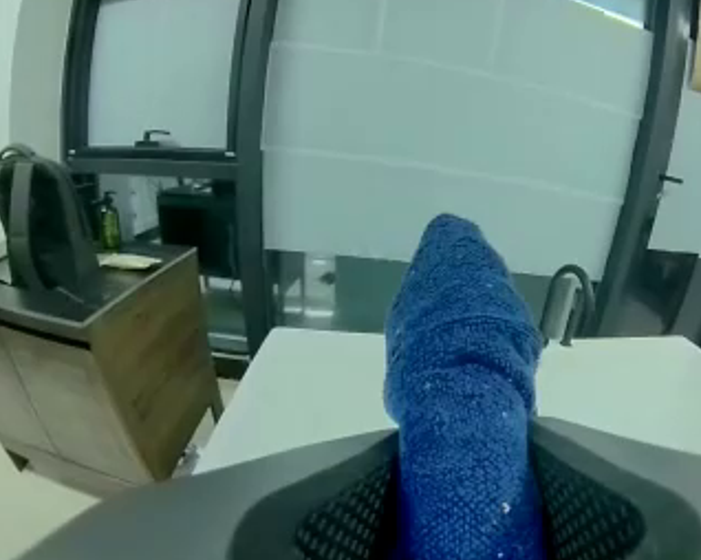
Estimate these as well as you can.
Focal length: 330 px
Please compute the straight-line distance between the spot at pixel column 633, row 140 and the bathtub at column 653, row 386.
102.9 centimeters
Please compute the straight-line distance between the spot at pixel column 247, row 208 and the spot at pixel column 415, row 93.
74.7 centimeters
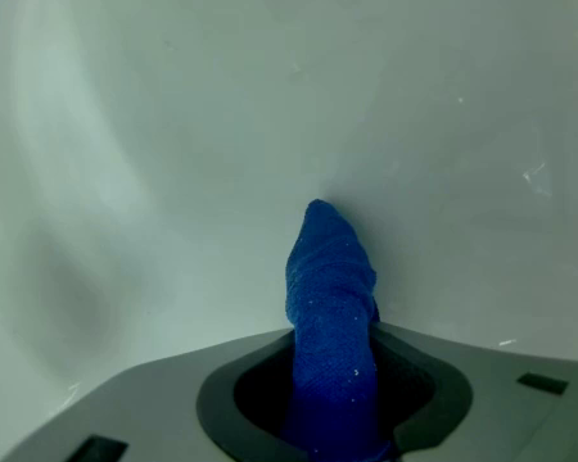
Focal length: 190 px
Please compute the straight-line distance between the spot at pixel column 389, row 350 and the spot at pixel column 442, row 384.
2.8 centimeters
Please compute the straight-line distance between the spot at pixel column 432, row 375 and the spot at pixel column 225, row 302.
18.3 centimeters
